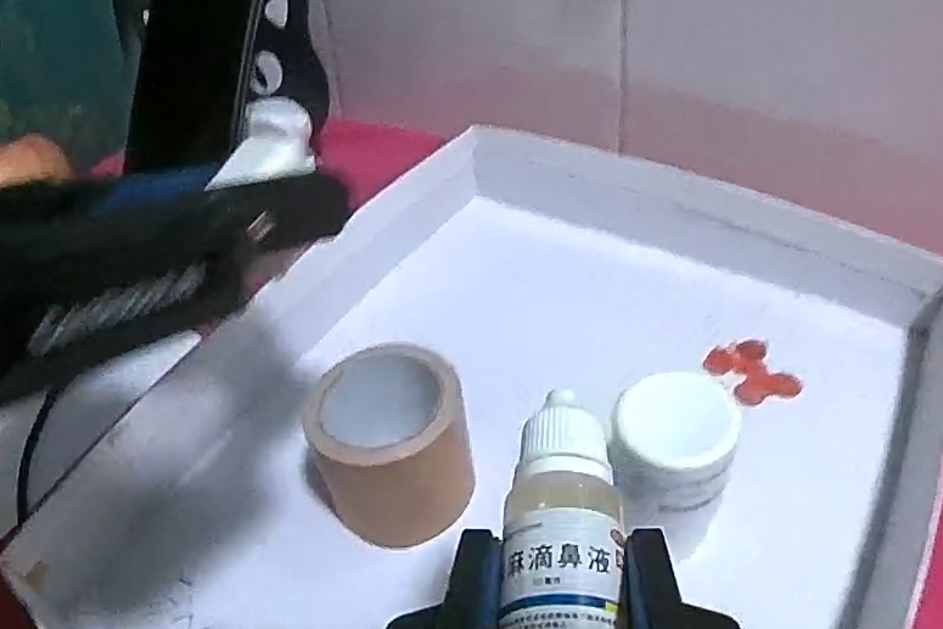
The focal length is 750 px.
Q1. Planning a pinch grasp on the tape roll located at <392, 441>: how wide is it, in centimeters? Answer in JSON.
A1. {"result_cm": 4.7}

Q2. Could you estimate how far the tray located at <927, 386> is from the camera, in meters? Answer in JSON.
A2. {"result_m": 0.273}

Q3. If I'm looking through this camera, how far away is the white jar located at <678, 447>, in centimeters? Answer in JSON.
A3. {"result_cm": 20.1}

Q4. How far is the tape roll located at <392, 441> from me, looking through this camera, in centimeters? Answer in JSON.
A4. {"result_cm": 22.4}

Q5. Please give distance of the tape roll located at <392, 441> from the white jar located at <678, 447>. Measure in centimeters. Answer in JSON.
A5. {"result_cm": 8.6}

